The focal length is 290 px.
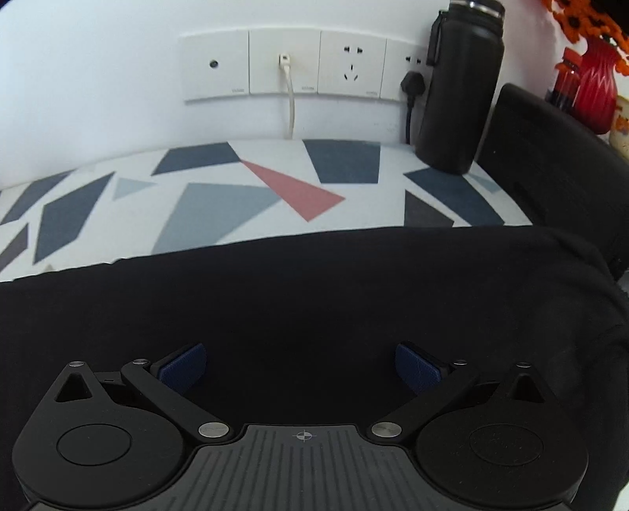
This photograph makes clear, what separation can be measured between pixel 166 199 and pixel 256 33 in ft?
0.732

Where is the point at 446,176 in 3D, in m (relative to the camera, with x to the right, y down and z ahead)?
(0.180, -0.121, 0.317)

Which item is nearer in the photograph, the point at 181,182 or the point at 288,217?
the point at 288,217

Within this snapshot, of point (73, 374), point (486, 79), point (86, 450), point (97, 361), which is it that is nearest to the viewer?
point (86, 450)

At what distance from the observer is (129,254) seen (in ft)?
0.679

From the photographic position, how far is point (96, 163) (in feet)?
1.068

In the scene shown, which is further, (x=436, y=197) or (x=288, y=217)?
(x=436, y=197)

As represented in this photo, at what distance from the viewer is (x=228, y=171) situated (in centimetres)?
29.3

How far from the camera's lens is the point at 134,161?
1.047 feet

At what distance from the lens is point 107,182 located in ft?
0.939

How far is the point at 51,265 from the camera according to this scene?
0.641 feet

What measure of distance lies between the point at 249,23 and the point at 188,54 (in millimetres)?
82

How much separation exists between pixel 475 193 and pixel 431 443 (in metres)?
0.336

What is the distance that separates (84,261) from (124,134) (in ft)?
0.732

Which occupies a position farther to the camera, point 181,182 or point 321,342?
point 181,182

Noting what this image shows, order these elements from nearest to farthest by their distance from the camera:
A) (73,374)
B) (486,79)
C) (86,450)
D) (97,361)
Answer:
1. (86,450)
2. (73,374)
3. (97,361)
4. (486,79)

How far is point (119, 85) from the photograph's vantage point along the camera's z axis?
26.7 cm

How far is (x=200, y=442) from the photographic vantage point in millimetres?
53

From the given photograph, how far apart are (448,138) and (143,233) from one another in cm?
34.7

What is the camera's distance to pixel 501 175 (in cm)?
32.7

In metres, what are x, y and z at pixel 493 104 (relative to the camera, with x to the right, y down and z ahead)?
(0.285, -0.251, 0.310)

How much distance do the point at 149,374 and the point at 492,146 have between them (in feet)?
1.534

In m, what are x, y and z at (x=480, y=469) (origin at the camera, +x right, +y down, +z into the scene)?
(0.034, 0.037, 0.039)
